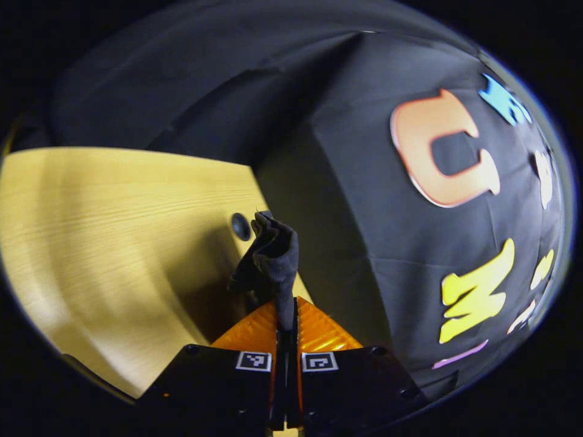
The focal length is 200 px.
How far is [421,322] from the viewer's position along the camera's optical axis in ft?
1.16

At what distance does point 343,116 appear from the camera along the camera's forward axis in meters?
0.34

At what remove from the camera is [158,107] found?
317mm

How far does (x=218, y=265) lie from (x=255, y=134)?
351 millimetres

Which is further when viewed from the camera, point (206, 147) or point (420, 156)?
point (206, 147)

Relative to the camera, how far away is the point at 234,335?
0.234ft

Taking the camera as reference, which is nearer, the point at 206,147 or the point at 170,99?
the point at 170,99

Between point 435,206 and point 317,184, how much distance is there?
258mm

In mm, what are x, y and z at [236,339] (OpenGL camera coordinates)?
(-25, -61, -68)

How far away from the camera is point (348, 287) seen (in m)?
0.41

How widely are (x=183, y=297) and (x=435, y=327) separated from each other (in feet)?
1.93

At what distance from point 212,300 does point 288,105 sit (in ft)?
1.46

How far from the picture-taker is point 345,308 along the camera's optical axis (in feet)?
1.38

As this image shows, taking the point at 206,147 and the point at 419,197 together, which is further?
the point at 206,147

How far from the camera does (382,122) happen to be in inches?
12.78

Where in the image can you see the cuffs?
(269, 255)

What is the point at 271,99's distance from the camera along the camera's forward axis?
379mm

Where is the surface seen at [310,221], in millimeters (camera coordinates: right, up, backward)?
(39, -7, -410)
